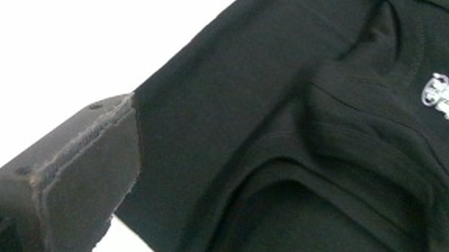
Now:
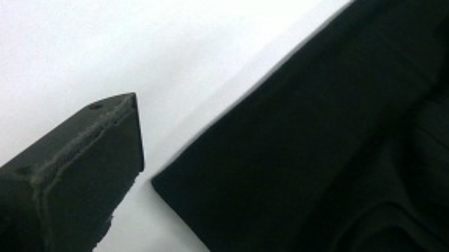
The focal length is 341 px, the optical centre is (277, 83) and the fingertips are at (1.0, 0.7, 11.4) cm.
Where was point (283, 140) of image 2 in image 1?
[193, 110]
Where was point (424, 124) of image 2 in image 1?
[318, 81]
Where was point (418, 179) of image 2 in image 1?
[311, 134]
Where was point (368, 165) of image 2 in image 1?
[270, 125]
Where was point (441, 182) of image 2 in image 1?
[331, 134]
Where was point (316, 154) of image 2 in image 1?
[225, 120]
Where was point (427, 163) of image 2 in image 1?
[320, 118]
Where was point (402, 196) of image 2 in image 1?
[299, 152]
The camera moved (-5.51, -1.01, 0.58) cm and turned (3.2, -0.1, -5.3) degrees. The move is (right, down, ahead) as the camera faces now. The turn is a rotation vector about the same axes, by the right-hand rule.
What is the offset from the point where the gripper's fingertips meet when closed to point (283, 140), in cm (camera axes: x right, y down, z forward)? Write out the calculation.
Match in image 1: (193, 110)
Lens distortion: small
Corrected for the turn = (193, 110) rotated by (-3.2, 0.1, 5.3) degrees = (190, 121)
Shift in x = 190 - 283 = -93 px
Pixels from centre = 190 - 277 = -87 px
Depth = (focal length * move right - pixels from centre * move ahead) / shift = (341 * (-5.51) - (-87) * 0.58) / (-93) = (-1878.91 - (-50.46)) / (-93) = -1828.45 / (-93) = 19.7 cm
Right of the camera = (x - centre x) * depth / focal length = (283 - 277) * 19.7 / 341 = 0.3 cm
Down from the camera = (y - centre y) * depth / focal length = (140 - 83) * 19.7 / 341 = 3.3 cm
Offset = (right, down, depth) - fingertips = (0.3, 3.3, 19.7) - (1.0, 0.7, 11.4) = (-0.7, 2.6, 8.3) cm
If I closed now, would that point be between the fingertips? no
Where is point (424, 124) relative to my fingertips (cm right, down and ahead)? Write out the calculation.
Match in image 1: (318, 81)
Lens distortion: small
Corrected for the turn = (318, 81) rotated by (-3.2, 0.1, 5.3) degrees = (318, 104)
Shift in x = 318 - 424 = -106 px
Pixels from centre = 318 - 277 = 41 px
Depth = (focal length * move right - pixels from centre * move ahead) / shift = (341 * (-5.51) - 41 * 0.58) / (-106) = (-1878.91 - 23.78) / (-106) = -1902.69 / (-106) = 17.9 cm
Right of the camera = (x - centre x) * depth / focal length = (424 - 277) * 17.9 / 341 = 7.7 cm
Down from the camera = (y - centre y) * depth / focal length = (124 - 83) * 17.9 / 341 = 2.2 cm
Offset = (right, down, depth) - fingertips = (7.7, 2.2, 17.9) - (1.0, 0.7, 11.4) = (6.7, 1.5, 6.5) cm
If I closed now, would that point be between the fingertips? no
